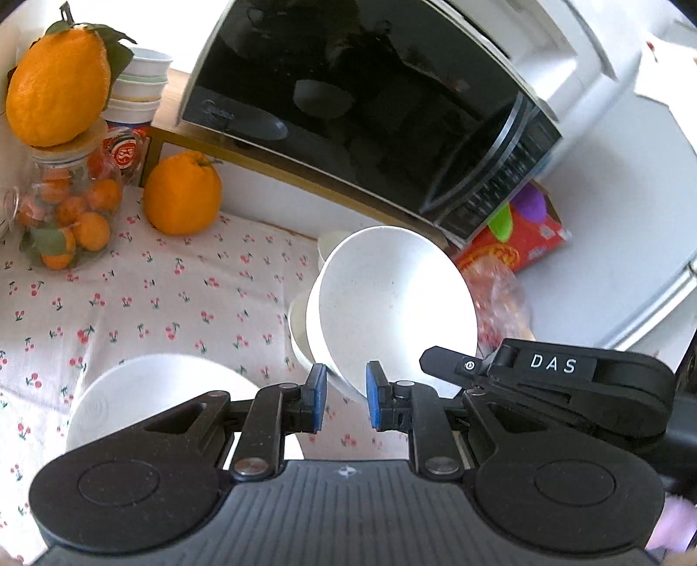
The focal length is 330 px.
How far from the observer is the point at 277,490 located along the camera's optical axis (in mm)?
52

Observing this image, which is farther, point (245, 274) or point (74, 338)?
point (245, 274)

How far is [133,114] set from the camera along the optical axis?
249mm

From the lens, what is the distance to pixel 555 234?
612mm

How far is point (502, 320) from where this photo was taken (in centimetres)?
63.7

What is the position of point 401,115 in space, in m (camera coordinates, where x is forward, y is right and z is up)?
(0.322, 0.062, 0.206)

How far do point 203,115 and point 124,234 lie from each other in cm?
15.7

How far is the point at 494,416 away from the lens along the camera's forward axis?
0.255 ft

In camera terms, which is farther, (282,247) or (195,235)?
(282,247)

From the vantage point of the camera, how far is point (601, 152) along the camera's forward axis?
0.599 m

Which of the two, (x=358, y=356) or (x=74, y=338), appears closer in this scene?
(x=358, y=356)

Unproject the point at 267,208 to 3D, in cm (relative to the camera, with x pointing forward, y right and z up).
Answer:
(44.4, -11.5, 12.7)

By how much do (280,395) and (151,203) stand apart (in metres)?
0.317

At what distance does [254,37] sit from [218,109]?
0.089 meters

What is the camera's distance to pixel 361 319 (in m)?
0.190

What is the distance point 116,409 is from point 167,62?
1.119 feet

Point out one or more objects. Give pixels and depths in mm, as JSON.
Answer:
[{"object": "speckled white bowl", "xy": [392, 301], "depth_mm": 204}, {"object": "cherry-print cloth", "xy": [153, 296], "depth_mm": 282}]

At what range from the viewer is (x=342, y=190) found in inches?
18.16
